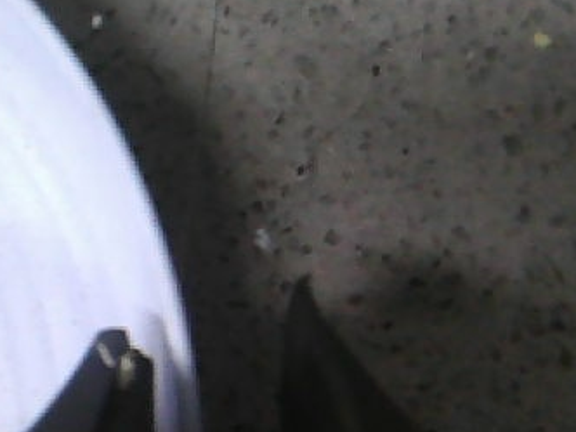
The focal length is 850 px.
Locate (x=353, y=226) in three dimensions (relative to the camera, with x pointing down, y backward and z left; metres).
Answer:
(0.002, -0.146, -0.011)

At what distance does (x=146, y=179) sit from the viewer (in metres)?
0.152

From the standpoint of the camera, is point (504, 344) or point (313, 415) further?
point (504, 344)

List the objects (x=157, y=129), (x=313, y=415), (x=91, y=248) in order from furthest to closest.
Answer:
(x=157, y=129) > (x=91, y=248) > (x=313, y=415)

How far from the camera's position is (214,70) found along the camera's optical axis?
0.503 ft

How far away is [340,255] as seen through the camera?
146mm

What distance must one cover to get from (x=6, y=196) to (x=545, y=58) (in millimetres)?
94

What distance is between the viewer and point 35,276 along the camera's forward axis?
143 mm

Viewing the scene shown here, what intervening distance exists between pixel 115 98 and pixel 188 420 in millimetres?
67

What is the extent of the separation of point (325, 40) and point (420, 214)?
0.035 metres

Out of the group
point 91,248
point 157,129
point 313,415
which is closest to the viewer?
point 313,415

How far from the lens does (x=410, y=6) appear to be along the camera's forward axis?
150 mm

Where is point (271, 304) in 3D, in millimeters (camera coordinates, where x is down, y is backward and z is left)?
(15, -146, 3)

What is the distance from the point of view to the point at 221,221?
149mm

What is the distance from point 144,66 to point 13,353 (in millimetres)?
56

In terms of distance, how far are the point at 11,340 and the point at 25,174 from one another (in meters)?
0.029

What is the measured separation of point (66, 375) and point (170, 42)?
0.062 metres

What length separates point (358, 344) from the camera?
0.143m

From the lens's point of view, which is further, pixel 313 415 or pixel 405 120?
pixel 405 120

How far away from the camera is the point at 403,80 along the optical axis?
148mm

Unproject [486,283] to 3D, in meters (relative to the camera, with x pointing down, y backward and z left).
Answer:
(0.011, -0.142, -0.031)

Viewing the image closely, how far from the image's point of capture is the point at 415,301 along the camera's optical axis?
0.469ft
